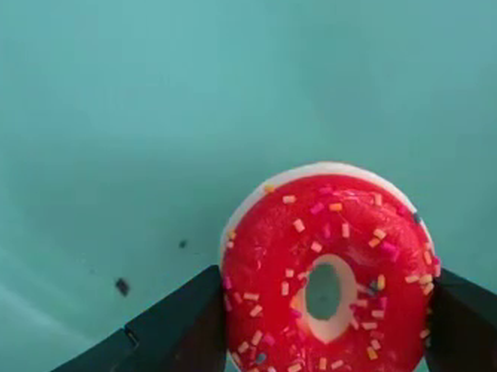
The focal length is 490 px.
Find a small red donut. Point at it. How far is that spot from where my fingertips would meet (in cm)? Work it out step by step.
Where the fingertips would meet: at (332, 291), depth ≈ 10.9 cm
Small red donut: at (329, 216), depth ≈ 8.9 cm
Forward = object depth - fingertip depth = 8.9 - 10.9 = -2.0 cm
Right of the fingertips ≈ -0.3 cm
Down from the fingertips ≈ -1.7 cm
Total distance = √(forward² + right² + down²) = √((-2.0)² + (-0.3)² + (-1.7)²) = 2.6 cm
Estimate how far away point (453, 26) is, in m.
0.107
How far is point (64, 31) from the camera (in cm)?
10.6
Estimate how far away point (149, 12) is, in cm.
10.5
